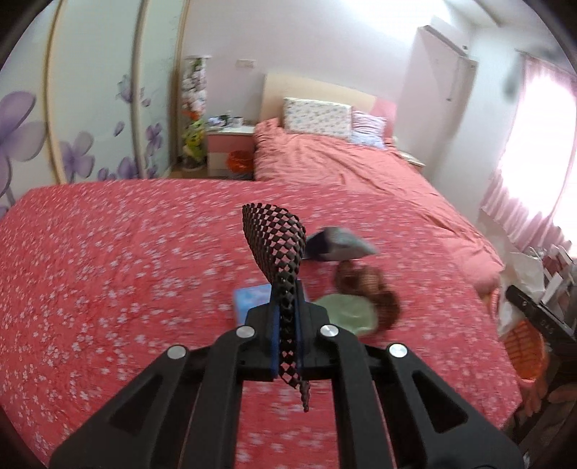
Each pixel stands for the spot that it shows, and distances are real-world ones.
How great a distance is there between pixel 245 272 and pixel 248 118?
2072mm

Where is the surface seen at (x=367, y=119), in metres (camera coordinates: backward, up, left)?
(-1.933, 1.184, -0.808)

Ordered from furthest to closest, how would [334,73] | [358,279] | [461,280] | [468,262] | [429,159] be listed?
[429,159] → [334,73] → [468,262] → [461,280] → [358,279]

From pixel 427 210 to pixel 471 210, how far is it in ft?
5.669

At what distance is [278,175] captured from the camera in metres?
1.120

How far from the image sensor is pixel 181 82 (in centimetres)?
146.6

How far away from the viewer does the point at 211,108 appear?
1.791 meters

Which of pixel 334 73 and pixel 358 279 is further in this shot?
pixel 334 73

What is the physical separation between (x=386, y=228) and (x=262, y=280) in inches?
10.86

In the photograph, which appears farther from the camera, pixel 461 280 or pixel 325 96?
pixel 325 96

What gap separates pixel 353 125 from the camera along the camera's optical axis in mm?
1915

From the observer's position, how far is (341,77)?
69.29 inches

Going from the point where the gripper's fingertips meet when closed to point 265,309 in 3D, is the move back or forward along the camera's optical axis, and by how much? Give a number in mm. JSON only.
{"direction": "back", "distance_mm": 37}

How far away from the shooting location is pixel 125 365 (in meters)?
0.144

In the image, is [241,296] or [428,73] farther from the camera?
[428,73]

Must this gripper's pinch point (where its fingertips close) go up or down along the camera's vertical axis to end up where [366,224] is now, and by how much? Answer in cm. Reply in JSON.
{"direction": "up", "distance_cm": 5.7}

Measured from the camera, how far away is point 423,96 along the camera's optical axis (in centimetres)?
190.1

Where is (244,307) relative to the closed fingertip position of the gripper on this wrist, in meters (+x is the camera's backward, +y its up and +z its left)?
(-0.079, -0.036, 0.043)

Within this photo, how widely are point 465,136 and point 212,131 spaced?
3018mm

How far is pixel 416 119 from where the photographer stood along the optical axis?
6.906ft

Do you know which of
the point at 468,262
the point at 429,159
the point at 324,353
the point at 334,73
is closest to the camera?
the point at 324,353

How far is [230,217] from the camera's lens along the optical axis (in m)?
0.350

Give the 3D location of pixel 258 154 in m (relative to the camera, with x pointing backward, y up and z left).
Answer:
(-1.372, 0.530, 0.192)

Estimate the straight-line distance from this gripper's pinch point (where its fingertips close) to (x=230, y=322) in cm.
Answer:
11.6

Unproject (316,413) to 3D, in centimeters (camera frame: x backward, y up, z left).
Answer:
(-15.3, -16.1, -2.6)

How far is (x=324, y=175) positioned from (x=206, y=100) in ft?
4.836

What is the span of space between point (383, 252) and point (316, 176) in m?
0.869
